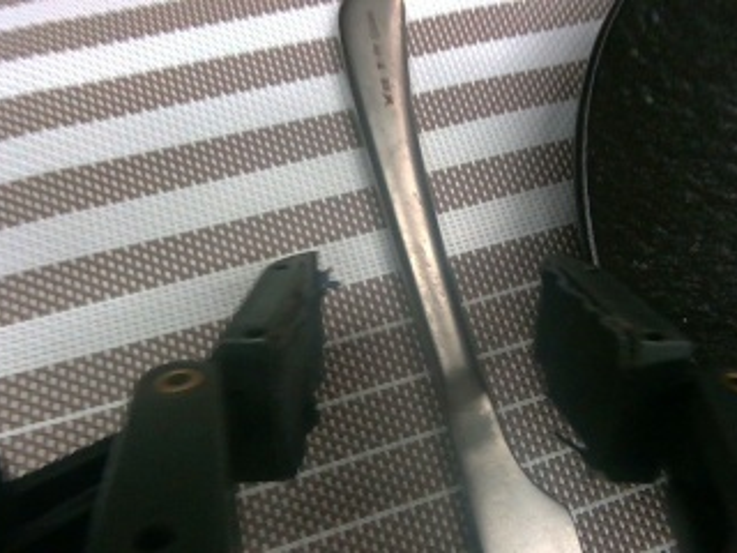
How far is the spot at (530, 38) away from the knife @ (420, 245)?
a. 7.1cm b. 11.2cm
a
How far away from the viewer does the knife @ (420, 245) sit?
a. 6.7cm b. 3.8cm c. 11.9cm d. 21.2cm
c
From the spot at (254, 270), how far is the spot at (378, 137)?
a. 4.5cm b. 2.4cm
a
